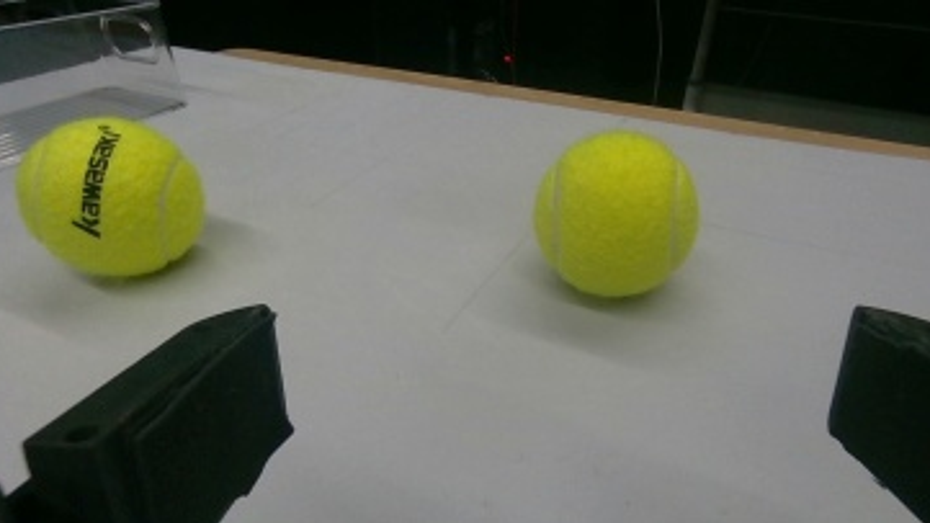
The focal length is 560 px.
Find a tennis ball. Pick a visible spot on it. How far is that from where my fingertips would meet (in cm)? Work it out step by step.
Where the fingertips would meet: at (553, 352), depth ≈ 11.2 cm
Tennis ball: at (109, 186), depth ≈ 21.0 cm
Ahead = object depth - fingertip depth = 21.0 - 11.2 = 9.8 cm
Right of the fingertips ≈ -16.0 cm
Down from the fingertips ≈ -5.5 cm
Straight-line distance = sqrt(ahead^2 + right^2 + down^2) = sqrt(9.8^2 + (-16.0)^2 + (-5.5)^2) = 19.6 cm
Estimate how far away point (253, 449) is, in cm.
8.0
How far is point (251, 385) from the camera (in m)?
0.08
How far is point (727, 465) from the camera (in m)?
0.17
